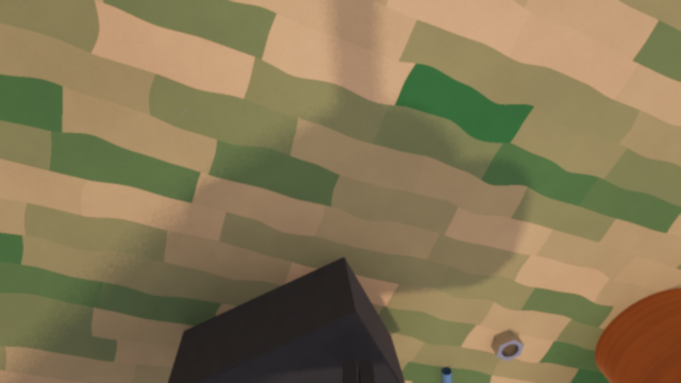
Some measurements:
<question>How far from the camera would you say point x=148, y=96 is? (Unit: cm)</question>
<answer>13.6 centimetres.</answer>
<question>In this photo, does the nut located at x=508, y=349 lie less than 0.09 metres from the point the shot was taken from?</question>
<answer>No.</answer>
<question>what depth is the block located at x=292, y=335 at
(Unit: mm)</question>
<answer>148 millimetres.</answer>
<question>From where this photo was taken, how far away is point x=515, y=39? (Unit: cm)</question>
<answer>14.2 centimetres.</answer>
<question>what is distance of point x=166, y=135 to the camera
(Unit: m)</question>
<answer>0.143 metres.</answer>
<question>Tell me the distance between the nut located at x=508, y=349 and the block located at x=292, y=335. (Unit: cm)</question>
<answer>12.4 centimetres.</answer>
